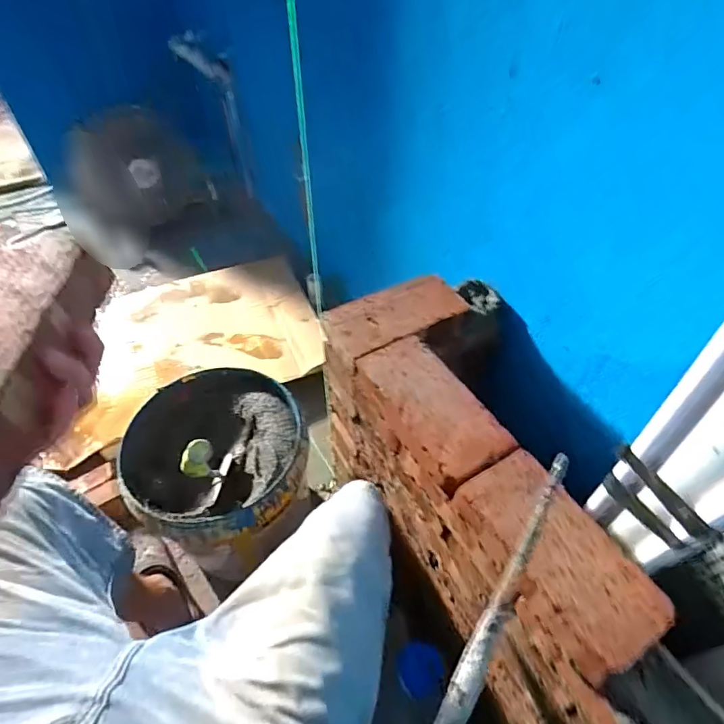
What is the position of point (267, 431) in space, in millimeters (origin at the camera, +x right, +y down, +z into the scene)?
(-169, 126, 852)

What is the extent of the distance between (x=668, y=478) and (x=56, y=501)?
738mm

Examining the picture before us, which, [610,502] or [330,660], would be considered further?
[610,502]

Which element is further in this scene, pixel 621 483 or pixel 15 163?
pixel 15 163

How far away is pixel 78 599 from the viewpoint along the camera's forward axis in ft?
1.68

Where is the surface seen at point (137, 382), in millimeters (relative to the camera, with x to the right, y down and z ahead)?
(-580, 53, 1222)

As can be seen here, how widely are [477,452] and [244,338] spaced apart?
0.87 m

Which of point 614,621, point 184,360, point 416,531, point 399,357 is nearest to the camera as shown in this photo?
point 614,621

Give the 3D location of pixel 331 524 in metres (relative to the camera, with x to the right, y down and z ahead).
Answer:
(-0.036, 0.190, 0.555)

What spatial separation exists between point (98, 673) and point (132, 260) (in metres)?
1.51

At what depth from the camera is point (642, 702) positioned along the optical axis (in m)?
0.45

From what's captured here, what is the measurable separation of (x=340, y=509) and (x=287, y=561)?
0.09 meters

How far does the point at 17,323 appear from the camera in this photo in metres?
0.30

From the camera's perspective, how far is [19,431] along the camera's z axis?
274mm

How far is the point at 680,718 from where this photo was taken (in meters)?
0.45

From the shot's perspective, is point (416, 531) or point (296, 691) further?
point (416, 531)

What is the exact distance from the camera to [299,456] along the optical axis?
2.599 ft

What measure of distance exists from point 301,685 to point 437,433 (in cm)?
29.8

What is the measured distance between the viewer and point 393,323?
723mm

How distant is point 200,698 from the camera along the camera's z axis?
1.371 ft

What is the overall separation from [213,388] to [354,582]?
0.54m

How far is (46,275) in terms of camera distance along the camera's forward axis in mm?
329

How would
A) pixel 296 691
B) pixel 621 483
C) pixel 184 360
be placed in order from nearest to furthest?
pixel 296 691 < pixel 621 483 < pixel 184 360
